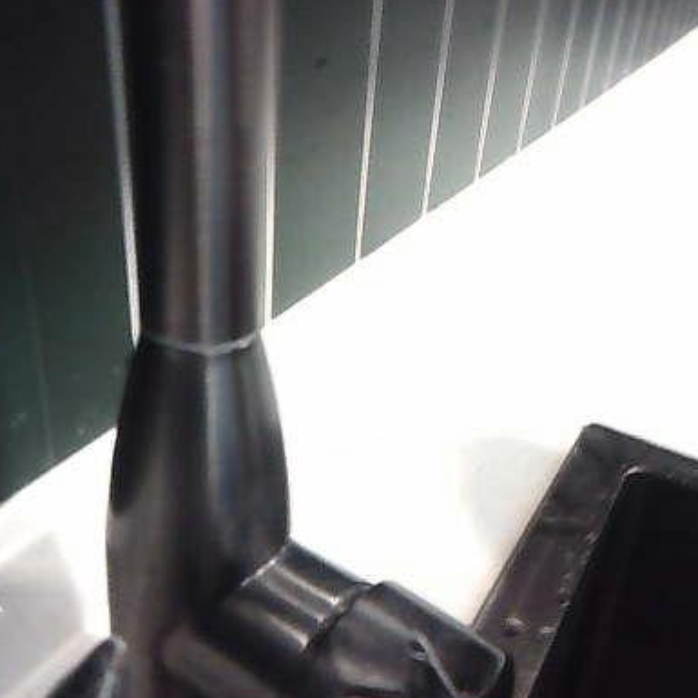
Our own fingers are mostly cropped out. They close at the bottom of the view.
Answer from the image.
(1) Say whether the faucet is less than 6in from the pincer tips. (yes/no)
Solution: yes
